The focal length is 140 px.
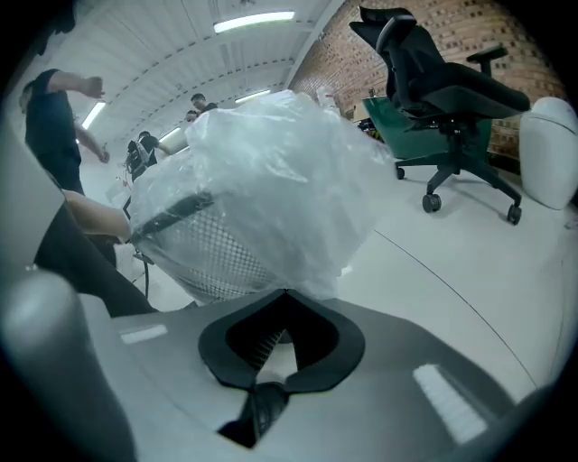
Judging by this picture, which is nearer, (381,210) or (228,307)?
(228,307)

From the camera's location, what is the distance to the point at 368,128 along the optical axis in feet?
4.493

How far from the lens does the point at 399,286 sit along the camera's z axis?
8.66 inches

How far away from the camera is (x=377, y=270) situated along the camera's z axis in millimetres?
273

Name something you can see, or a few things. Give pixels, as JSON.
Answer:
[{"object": "mesh wall", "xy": [218, 257]}]

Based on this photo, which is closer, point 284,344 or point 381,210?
point 284,344

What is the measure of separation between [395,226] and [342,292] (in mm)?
277

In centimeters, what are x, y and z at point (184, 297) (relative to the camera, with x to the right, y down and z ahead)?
(-35.2, 24.1, 36.8)

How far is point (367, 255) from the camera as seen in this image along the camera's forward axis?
0.318 meters

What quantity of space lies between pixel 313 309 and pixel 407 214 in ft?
1.689

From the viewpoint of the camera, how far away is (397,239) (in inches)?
12.58

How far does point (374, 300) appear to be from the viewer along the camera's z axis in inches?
8.73

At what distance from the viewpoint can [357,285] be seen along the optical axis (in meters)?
0.262

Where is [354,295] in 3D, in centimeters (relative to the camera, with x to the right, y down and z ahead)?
(13.6, 14.2, 24.7)

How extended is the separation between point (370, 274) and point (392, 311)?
0.310 feet

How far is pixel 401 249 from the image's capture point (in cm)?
29.0

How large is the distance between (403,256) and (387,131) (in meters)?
1.340
